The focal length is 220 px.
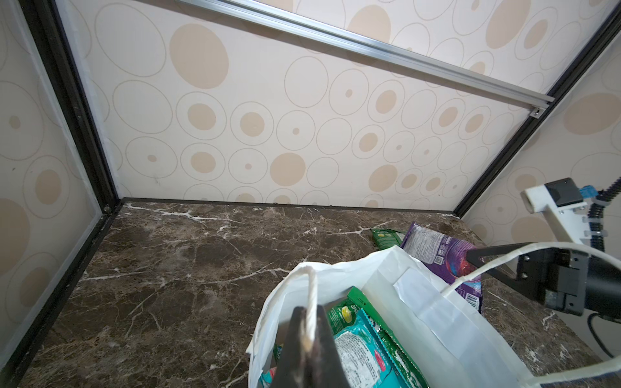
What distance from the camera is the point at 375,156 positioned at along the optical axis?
2.230ft

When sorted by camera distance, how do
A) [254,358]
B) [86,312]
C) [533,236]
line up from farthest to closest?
[533,236] > [86,312] > [254,358]

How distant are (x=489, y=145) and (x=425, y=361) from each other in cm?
80.3

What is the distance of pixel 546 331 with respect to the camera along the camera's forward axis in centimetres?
54.4

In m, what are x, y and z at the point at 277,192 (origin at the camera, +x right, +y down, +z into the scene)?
(-0.095, -0.005, 0.667)

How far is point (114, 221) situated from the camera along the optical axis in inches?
18.69

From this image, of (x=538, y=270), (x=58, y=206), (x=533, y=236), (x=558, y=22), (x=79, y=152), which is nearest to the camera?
(x=538, y=270)

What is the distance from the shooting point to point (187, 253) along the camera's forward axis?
0.461m

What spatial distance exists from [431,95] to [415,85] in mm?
67

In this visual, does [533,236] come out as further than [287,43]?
Yes

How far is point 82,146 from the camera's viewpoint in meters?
0.439

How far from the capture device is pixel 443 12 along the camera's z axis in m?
0.476

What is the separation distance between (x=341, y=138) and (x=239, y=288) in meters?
0.438

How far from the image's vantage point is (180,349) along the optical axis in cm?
33.7

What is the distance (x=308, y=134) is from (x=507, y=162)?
75.0 centimetres

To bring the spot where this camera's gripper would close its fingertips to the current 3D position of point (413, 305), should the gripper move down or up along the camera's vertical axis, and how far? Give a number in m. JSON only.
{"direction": "down", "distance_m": 0.060}

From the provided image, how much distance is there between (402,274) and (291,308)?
12.4 cm

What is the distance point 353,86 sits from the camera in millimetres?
533

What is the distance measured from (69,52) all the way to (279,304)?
0.528 metres

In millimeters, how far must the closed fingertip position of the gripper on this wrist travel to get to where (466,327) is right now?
191

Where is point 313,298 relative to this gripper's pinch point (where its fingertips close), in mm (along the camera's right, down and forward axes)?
(3, -10, -4)

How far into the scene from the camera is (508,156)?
76.8 cm

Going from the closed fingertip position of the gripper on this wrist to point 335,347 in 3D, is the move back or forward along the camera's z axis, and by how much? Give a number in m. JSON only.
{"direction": "back", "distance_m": 0.022}

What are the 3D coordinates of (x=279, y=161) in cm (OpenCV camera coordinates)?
(-7.9, -8.6, 60.8)

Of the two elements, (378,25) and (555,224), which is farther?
(378,25)

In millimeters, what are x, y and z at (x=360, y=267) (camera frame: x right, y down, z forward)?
(57, 75, 236)
